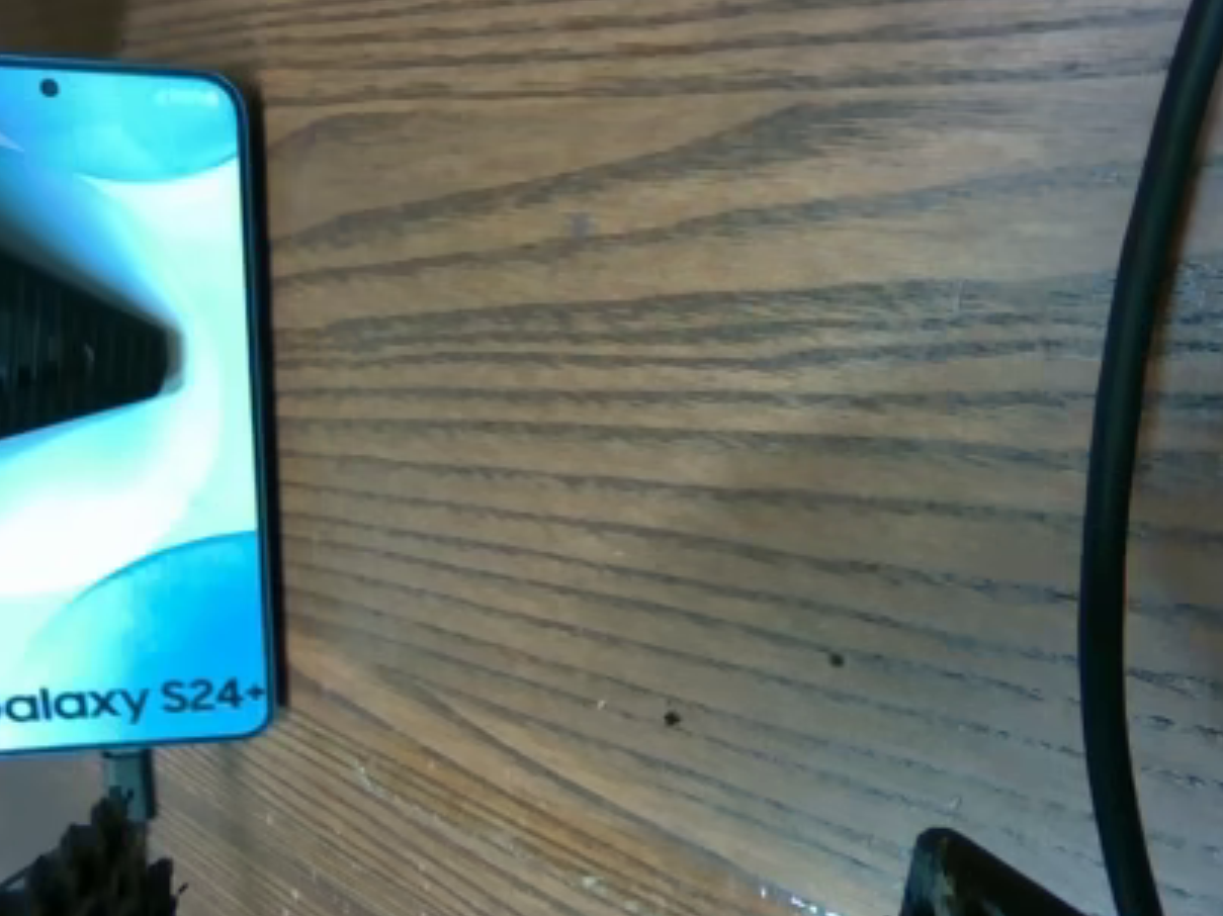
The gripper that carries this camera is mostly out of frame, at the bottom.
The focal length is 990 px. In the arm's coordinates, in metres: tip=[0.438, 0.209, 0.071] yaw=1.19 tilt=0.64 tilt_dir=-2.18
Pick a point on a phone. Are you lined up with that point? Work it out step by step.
Phone: at (89, 520)
Spot straight below the gripper: (839, 621)
Error right in the image ≈ -0.162 m
Error up in the image ≈ -0.005 m, after correcting for the viewing angle (in raw pixels, the point is above the landing spot)
Image right, in the arm's axes = (cos(yaw), sin(yaw)) = (cos(1.19), sin(1.19)) = (0.372, 0.928)
Image up, in the arm's axes = (-sin(yaw), cos(yaw)) = (-0.928, 0.372)
Move = error right * image right + error up * image up = -0.162 * (0.372, 0.928) + (-0.005) * (-0.928, 0.372) = (-0.056, -0.152) m
New position = tip + move = (0.438, 0.209) + (-0.056, -0.152) = (0.382, 0.057) m
Distance to move = sqrt((-0.056)^2 + (-0.152)^2) = 0.162 m
Lined up (within 0.02 m)? 0.162 >= 0.02, so no
